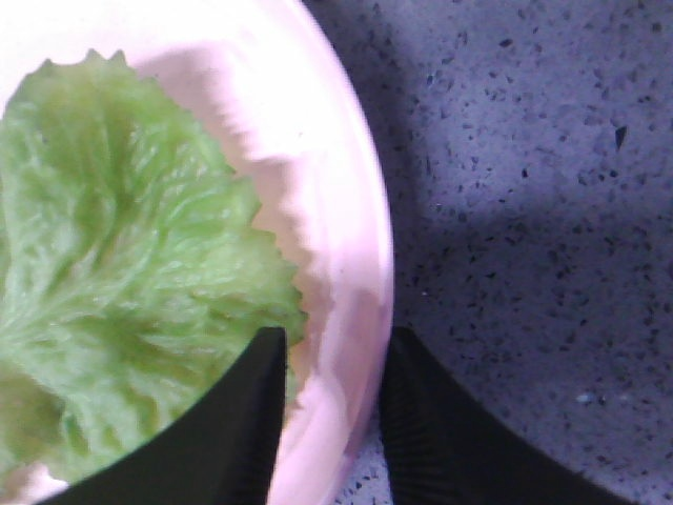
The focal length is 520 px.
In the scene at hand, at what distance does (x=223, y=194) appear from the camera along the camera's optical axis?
0.423ft

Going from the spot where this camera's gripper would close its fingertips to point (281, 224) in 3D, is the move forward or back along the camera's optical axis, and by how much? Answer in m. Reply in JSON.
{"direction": "forward", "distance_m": 0.018}

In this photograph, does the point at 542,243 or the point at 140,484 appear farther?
the point at 542,243

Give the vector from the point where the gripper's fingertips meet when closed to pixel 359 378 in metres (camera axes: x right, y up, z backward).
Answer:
(0.005, -0.002, 0.003)

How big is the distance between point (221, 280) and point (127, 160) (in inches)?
1.50

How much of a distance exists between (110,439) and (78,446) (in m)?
0.022

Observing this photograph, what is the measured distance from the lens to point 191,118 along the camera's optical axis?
0.132 m

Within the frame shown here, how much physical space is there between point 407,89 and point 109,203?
0.270ft

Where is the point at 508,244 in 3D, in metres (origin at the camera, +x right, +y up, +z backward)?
(0.044, -0.002, -0.135)

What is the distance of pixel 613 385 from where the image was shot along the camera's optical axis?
13.0 cm

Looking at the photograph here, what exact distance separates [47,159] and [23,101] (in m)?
0.014

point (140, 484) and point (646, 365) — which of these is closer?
point (140, 484)

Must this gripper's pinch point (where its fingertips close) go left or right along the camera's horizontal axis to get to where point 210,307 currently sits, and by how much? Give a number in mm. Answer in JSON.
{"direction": "left", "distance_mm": 32}

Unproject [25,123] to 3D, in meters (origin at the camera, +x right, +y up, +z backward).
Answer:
(-0.073, 0.027, -0.124)

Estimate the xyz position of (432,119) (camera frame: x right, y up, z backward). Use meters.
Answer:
(0.025, 0.031, -0.138)

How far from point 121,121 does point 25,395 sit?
0.261 feet

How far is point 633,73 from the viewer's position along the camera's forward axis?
127 millimetres

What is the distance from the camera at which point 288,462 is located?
0.439 feet

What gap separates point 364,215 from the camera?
119 mm

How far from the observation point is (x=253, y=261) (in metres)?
0.131

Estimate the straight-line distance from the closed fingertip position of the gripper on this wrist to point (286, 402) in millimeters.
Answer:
23

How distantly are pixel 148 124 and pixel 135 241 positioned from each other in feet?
0.097

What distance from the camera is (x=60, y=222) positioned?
13.3 centimetres

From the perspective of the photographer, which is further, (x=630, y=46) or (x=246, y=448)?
(x=630, y=46)

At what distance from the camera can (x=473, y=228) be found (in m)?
0.136
